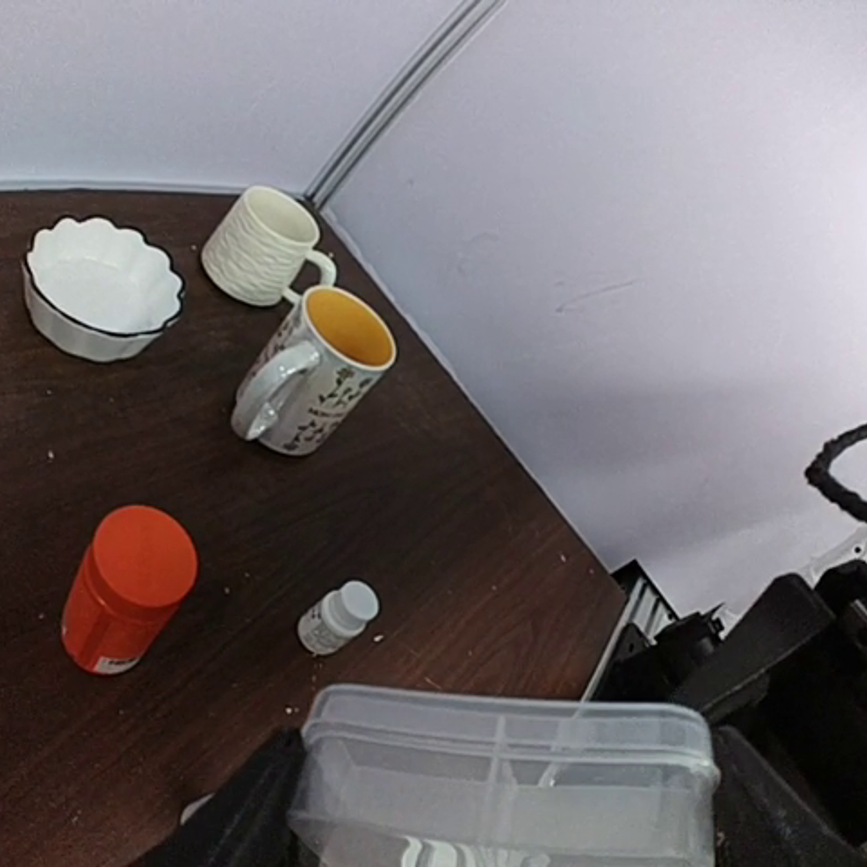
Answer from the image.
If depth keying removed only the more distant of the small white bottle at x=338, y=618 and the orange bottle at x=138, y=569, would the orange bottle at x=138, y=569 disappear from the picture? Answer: No
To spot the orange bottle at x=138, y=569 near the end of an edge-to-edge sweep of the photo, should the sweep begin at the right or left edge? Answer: Right
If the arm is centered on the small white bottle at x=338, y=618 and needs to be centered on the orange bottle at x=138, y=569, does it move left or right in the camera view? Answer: Left
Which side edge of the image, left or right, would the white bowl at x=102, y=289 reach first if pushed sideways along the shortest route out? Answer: Left
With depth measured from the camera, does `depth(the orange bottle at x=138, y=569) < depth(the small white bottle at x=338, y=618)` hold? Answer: Yes
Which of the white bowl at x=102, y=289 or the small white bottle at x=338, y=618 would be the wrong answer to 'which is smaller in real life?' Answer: The white bowl
